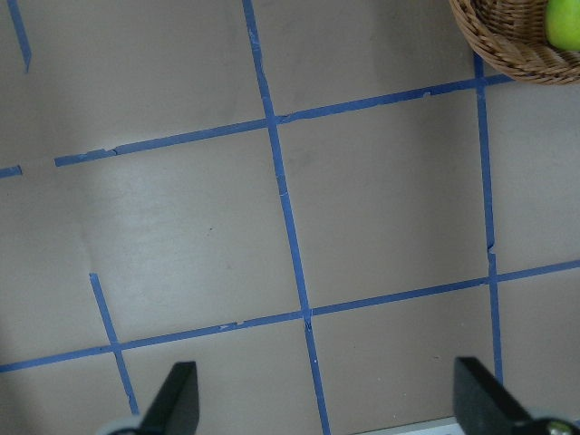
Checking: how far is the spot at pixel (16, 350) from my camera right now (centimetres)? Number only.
52.9
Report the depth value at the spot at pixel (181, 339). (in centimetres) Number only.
53.3
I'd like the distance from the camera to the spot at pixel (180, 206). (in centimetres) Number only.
49.2
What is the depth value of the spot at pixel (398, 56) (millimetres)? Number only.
459
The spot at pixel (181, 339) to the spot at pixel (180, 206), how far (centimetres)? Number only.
17.4
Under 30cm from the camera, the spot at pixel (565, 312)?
nope
